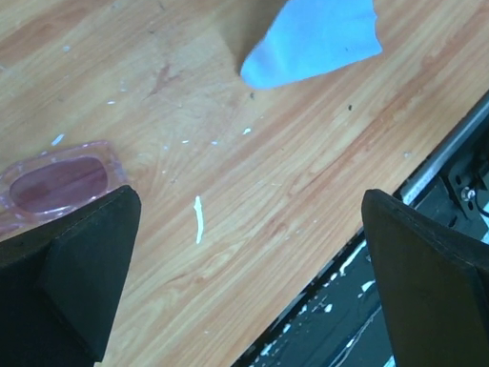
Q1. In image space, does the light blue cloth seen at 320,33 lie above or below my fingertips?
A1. Above

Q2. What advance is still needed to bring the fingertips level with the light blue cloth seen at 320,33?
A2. 17.3 centimetres

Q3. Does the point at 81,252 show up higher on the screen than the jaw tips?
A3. No

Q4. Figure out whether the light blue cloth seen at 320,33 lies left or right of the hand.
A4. Right

